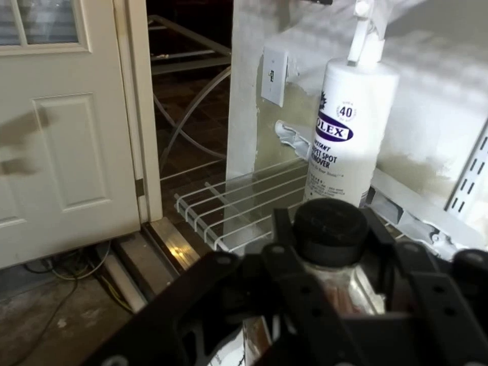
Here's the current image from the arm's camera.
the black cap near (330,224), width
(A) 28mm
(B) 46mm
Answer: (A) 28mm
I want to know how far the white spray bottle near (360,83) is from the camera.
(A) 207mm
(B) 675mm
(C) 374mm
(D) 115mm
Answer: (C) 374mm
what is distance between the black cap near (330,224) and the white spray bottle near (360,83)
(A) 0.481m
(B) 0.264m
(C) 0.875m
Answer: (B) 0.264m
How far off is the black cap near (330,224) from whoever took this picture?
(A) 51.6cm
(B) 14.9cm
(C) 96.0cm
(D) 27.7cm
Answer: (B) 14.9cm
